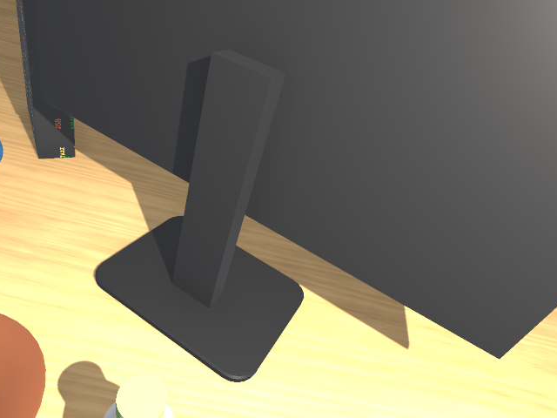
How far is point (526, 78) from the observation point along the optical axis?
0.795 ft

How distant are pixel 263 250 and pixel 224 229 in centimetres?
19.3

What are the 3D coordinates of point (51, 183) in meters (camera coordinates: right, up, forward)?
(-0.335, 0.038, 0.540)

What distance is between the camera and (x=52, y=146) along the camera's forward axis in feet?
1.886

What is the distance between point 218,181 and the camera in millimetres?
349

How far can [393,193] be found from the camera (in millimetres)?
309

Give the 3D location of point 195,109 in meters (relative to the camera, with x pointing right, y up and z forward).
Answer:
(-0.080, 0.095, 0.359)

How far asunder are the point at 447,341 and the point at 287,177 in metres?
0.340

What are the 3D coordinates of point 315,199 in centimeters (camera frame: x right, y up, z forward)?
(3.2, 0.8, 34.3)

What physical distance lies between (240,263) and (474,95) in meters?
0.339

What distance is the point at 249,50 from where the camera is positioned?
31.1cm

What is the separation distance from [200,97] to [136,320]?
0.808 ft

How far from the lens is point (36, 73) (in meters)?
0.502

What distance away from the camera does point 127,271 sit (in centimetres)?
44.2

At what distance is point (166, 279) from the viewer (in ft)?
1.474

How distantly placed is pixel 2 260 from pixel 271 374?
329 millimetres

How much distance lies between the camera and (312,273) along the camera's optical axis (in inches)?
21.54
